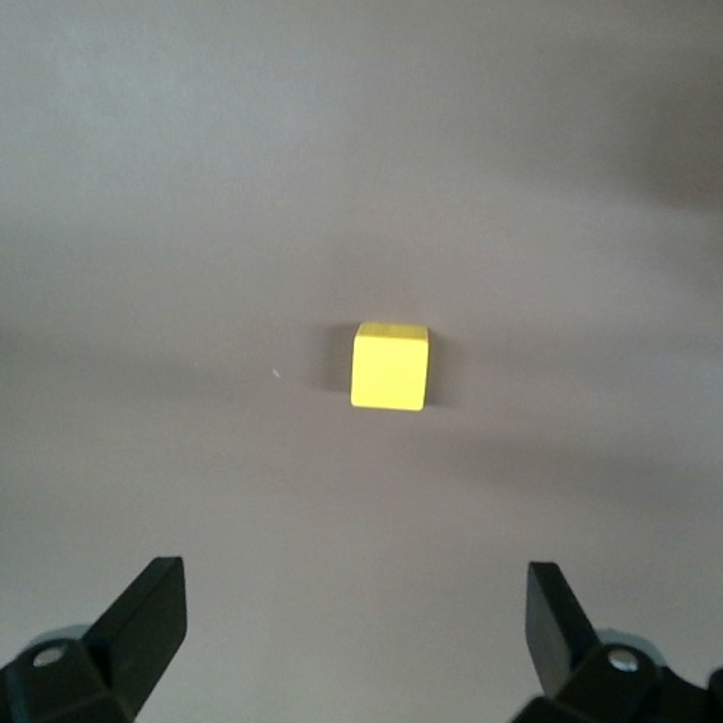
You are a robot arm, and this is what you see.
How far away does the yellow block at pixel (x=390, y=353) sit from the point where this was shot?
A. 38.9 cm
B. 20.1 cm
A
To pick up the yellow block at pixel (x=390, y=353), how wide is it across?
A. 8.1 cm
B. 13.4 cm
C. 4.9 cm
C
